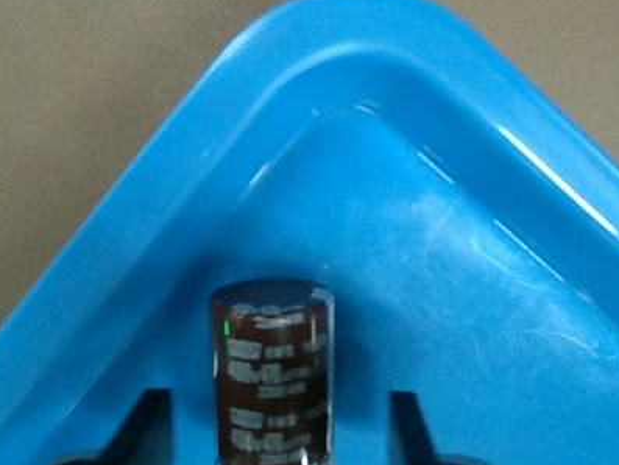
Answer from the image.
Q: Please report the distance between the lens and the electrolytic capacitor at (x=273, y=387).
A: About 5.5 inches from the camera.
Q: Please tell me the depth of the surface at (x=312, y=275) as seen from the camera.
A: Roughly 6.2 inches from the viewpoint.
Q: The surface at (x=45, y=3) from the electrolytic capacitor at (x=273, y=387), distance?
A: I'd say 4.2 inches.
